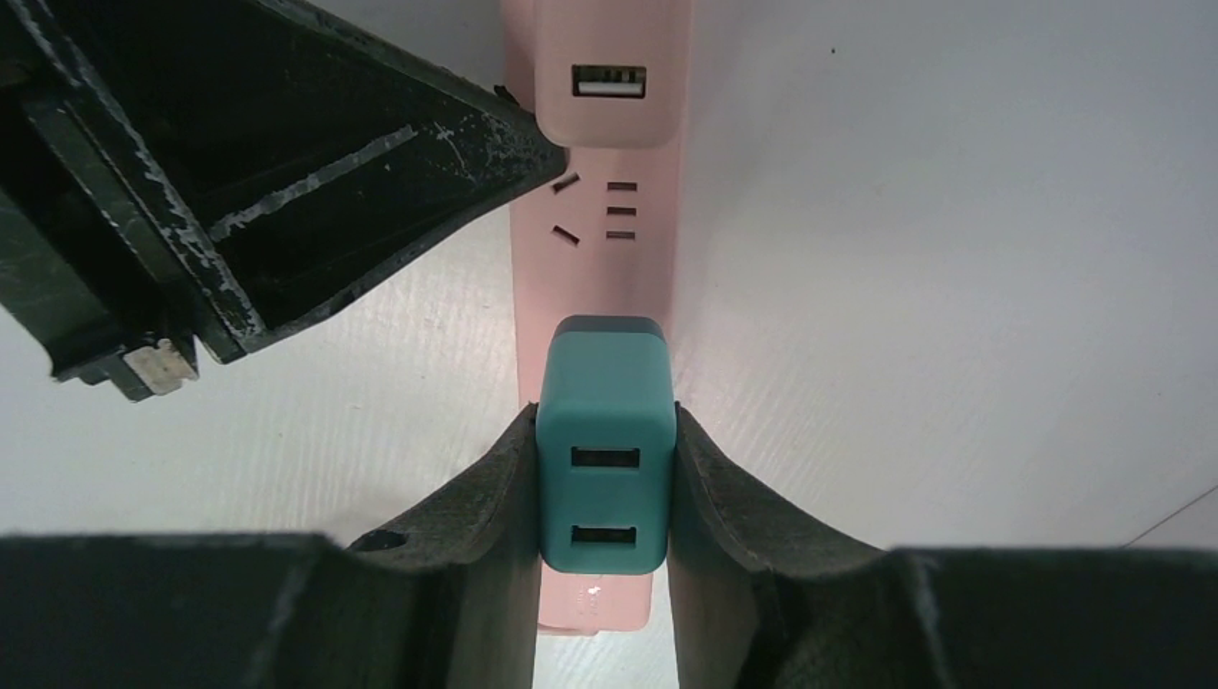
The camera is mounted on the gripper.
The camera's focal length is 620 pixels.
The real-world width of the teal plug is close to 0.025 m.
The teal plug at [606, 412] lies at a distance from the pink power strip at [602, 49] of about 0.063 m.
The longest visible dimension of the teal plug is 0.057 m.
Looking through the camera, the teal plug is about 0.116 m away.
